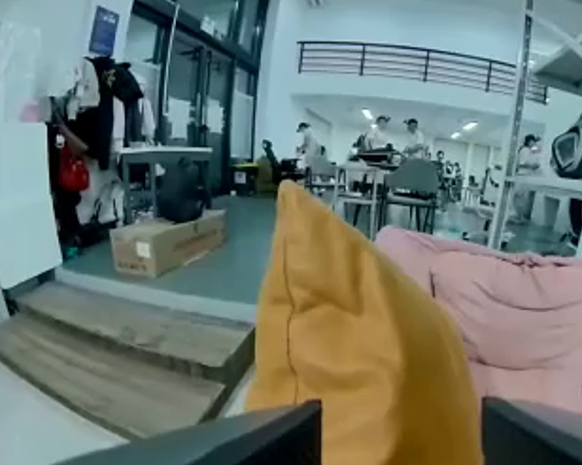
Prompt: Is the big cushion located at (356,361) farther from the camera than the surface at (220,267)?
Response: nope

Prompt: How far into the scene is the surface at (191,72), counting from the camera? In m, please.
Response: around 4.136 m

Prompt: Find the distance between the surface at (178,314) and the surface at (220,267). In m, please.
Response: around 0.500 m

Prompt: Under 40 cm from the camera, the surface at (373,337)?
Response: yep

